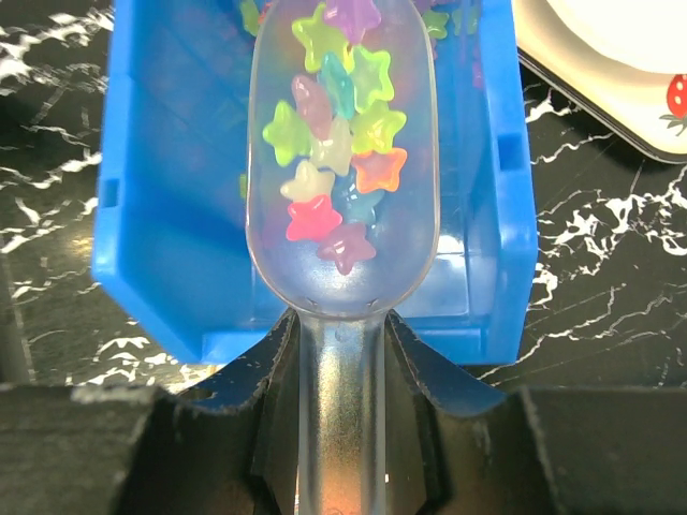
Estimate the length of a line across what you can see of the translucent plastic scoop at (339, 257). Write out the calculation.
True span ≈ 5.4 cm
Edge pixels: (252, 257), (433, 257)
Span in pixels = 433 − 252 = 181 px
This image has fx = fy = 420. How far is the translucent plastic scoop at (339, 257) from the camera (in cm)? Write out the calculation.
Depth = focal length × true span ÷ span in pixels = 420 × 5.4 ÷ 181 = 12.5 cm
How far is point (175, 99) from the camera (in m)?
0.182
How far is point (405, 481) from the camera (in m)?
0.079
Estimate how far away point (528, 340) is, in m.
0.318
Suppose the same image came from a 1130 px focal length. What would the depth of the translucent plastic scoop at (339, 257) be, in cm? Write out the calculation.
Depth = focal length × true span ÷ span in pixels = 1130 × 5.4 ÷ 181 = 33.7 cm
